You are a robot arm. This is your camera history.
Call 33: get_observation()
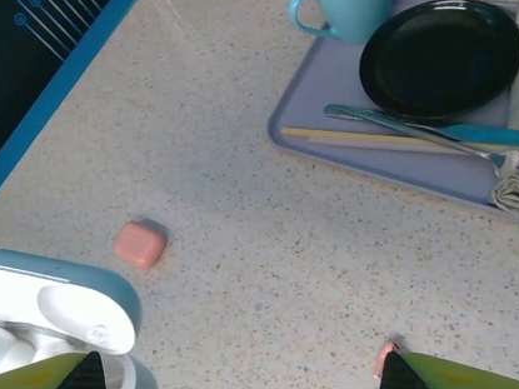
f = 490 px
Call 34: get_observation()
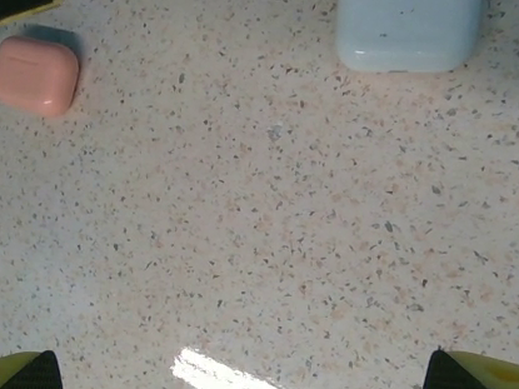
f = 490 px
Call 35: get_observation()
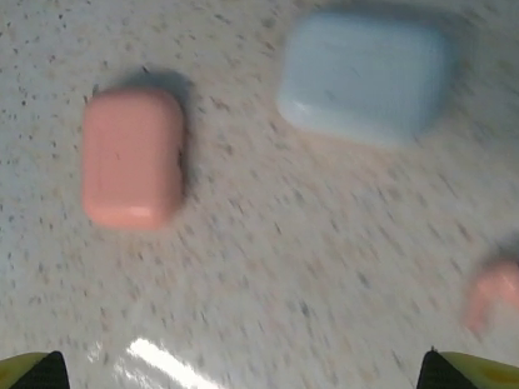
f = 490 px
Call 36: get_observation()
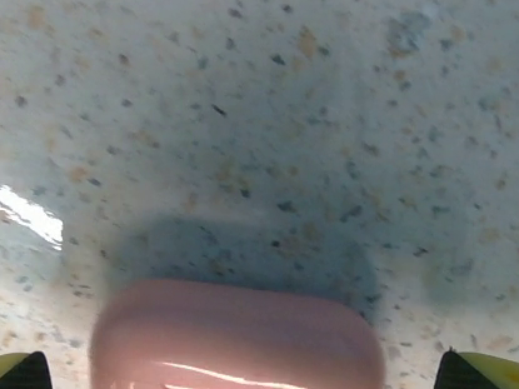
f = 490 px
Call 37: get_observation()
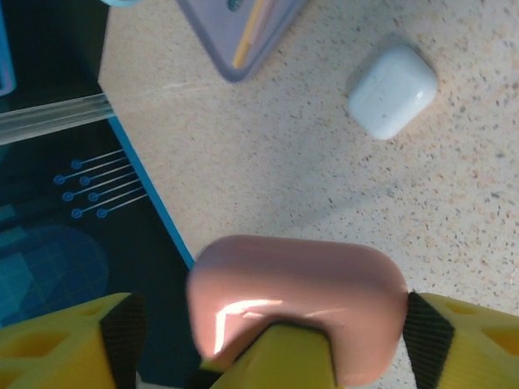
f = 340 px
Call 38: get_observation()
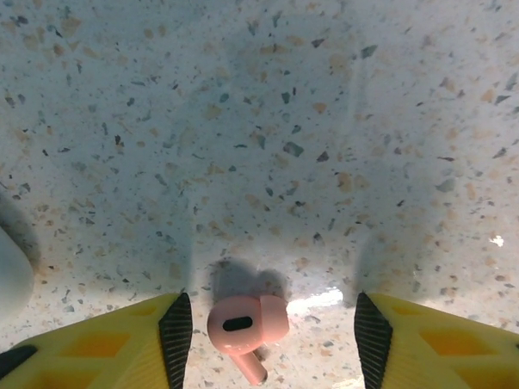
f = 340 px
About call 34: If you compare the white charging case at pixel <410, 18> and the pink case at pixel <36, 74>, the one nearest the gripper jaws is the white charging case.
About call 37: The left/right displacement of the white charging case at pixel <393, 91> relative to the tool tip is 0.08 meters right.
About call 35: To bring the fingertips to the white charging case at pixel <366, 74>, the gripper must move 0.04 meters right, 0.03 meters up and 0.10 meters forward.
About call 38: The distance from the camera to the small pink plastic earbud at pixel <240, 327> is 0.09 meters.
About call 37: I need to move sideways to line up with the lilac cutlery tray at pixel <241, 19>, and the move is 0.03 meters left.
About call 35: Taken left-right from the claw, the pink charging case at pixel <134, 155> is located 0.04 meters left.
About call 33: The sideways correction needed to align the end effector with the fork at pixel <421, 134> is 0.17 meters right.
